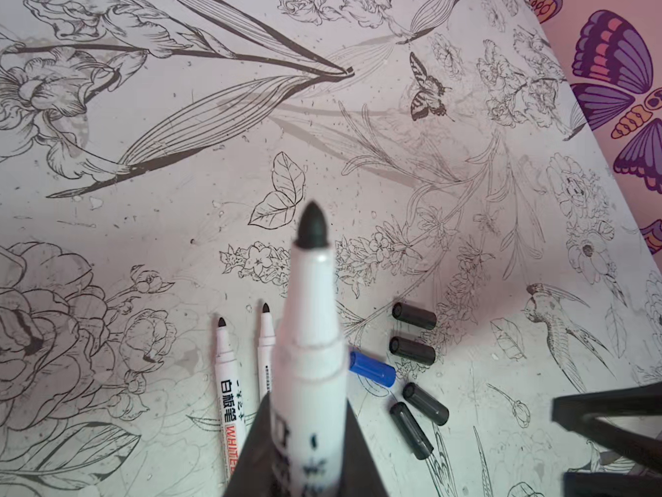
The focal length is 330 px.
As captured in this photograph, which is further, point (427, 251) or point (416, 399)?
point (427, 251)

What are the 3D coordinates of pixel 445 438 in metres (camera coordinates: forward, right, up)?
(0.272, 0.085, -0.134)

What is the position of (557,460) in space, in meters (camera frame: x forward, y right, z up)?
(0.326, 0.198, -0.173)

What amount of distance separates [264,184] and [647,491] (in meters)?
0.24

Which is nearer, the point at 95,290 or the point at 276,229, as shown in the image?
the point at 95,290

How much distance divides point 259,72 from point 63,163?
0.16 metres

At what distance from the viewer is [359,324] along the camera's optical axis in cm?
25.7

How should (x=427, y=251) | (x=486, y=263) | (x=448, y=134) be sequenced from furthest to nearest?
(x=448, y=134) → (x=486, y=263) → (x=427, y=251)

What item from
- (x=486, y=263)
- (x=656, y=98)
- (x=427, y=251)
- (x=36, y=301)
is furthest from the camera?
(x=656, y=98)

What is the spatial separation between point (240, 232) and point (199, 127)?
7.8 cm

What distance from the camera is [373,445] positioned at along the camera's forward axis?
241 mm

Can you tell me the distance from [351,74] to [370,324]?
222 millimetres

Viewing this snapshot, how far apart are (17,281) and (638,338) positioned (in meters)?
0.61

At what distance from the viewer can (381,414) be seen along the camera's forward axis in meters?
0.25

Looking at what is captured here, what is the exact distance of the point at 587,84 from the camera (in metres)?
0.59

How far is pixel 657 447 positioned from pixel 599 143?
57.5 cm

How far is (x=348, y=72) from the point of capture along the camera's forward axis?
1.051 feet

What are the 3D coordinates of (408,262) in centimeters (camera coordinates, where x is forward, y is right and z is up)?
(29.7, 6.6, -1.0)

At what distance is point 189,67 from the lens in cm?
23.7

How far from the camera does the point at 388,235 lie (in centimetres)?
29.3

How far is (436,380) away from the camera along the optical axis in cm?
28.1

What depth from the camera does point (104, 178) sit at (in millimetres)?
192

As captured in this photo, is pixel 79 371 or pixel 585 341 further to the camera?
pixel 585 341
